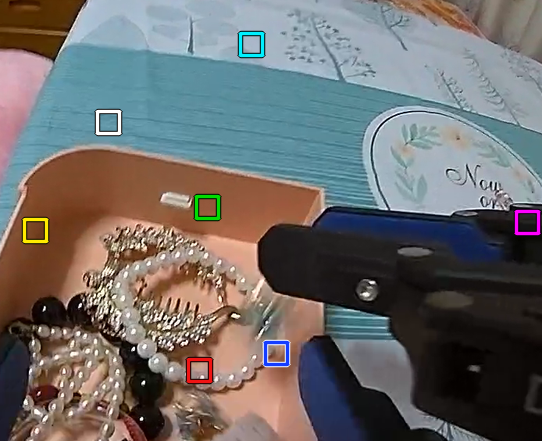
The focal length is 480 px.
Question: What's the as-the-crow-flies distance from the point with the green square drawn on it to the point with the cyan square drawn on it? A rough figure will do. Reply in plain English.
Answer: As the crow flies, the point with the green square drawn on it to the point with the cyan square drawn on it is 21 centimetres.

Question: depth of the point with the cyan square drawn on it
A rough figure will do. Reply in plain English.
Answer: Relative to the camera, the point with the cyan square drawn on it sits at a depth of 39 centimetres.

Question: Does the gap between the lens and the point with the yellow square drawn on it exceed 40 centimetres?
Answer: No

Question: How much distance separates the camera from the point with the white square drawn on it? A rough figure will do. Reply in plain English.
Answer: The depth of the point with the white square drawn on it is 29 centimetres.

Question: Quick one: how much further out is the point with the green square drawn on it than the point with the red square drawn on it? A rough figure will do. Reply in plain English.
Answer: The camera's distance to the point with the green square drawn on it is greater than its distance to the point with the red square drawn on it by 4 centimetres.

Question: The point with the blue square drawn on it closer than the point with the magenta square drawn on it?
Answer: No

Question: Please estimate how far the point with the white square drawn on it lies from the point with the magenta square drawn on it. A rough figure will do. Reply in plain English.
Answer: The segment joining the point with the white square drawn on it and the point with the magenta square drawn on it has a length of 25 centimetres.

